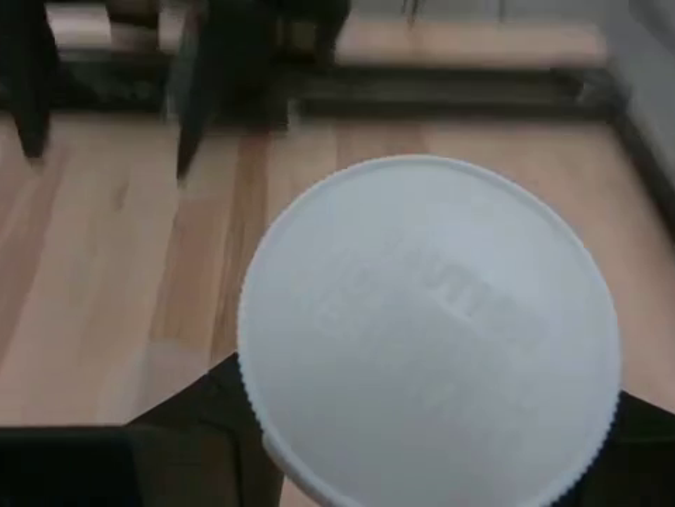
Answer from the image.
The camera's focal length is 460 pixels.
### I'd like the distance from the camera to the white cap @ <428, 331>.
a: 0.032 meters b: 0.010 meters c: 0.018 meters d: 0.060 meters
d

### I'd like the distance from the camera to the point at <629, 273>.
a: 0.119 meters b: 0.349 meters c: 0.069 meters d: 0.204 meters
b

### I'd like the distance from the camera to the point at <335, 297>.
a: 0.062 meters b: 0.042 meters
a

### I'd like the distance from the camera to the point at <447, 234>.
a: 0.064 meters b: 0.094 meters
a

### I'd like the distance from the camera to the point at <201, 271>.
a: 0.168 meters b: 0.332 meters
b

